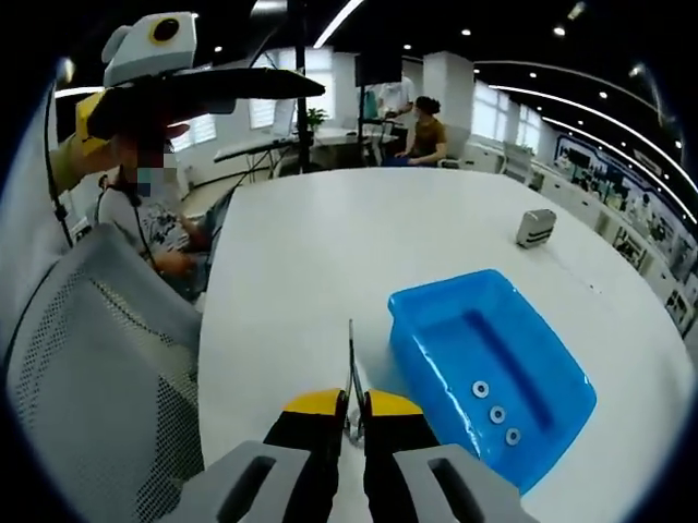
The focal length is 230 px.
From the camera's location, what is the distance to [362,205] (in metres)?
0.429

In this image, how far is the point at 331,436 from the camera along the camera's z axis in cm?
6.3

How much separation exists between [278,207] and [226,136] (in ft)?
12.719

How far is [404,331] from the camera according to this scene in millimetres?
154

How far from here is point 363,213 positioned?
403mm

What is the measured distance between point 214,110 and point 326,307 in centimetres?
21.1

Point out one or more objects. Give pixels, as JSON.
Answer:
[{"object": "tweezers", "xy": [353, 360]}]

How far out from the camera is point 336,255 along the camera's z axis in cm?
29.7

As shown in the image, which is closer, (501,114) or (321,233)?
(321,233)

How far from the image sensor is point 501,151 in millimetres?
2117

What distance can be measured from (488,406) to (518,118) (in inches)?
254.60

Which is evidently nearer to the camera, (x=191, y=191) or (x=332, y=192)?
(x=332, y=192)

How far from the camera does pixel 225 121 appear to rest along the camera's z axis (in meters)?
2.733

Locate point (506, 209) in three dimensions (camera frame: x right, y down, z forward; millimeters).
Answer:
(397, -177, 473)

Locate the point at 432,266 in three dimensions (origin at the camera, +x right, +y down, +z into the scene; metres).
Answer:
(0.104, -0.016, 0.283)

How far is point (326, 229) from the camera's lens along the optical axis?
35.3cm

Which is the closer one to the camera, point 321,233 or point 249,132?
point 321,233

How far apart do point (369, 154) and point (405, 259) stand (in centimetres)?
221.1
